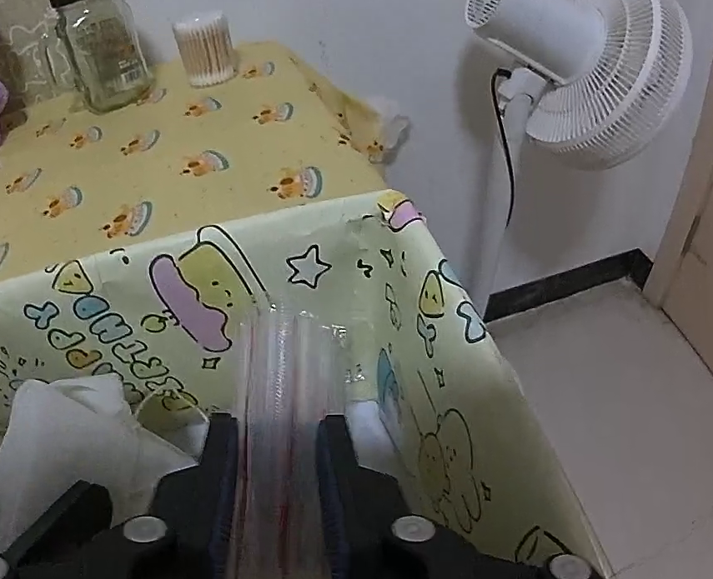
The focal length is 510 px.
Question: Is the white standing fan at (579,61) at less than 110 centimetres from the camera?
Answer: Yes.

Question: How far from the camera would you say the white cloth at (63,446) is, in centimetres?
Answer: 10.8 centimetres.

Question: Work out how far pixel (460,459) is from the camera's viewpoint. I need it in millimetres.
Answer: 119 millimetres.

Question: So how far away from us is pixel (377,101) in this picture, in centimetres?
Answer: 71.2 centimetres.

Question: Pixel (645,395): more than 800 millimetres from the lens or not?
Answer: Yes.

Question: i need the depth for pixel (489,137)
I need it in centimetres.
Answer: 82.5 centimetres.

